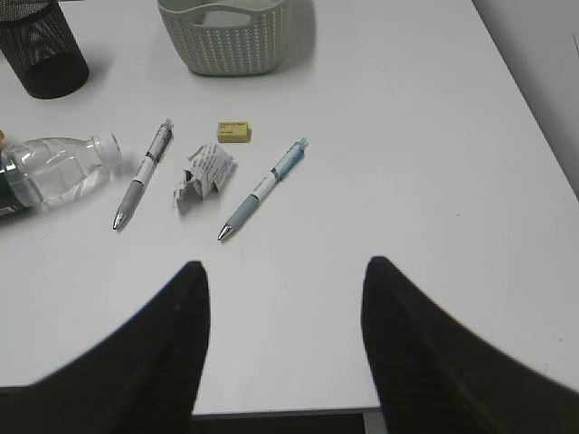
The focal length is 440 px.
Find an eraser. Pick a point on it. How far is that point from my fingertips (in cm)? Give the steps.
Where the fingertips would meet: at (286, 293), depth ≈ 12.1 cm
Eraser: at (232, 131), depth ≈ 46.9 cm
Ahead = object depth - fingertip depth = 46.9 - 12.1 = 34.8 cm
Right of the fingertips ≈ -6.1 cm
Down from the fingertips ≈ -9.8 cm
Total distance = sqrt(ahead^2 + right^2 + down^2) = sqrt(34.8^2 + (-6.1)^2 + (-9.8)^2) = 36.7 cm
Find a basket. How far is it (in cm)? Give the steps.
Position in the image: (226, 36)
Edge pixels: (170, 37), (288, 37)
Span in the image = 288 - 170 = 118 px
True span ≈ 13.2 cm
Depth = focal length * true span / span in the image = 440 * 13.2 / 118 = 49.2 cm
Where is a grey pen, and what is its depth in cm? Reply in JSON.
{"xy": [161, 140], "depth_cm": 46.7}
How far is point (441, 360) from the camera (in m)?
0.073
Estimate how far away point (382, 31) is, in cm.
58.2
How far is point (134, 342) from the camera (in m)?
0.080
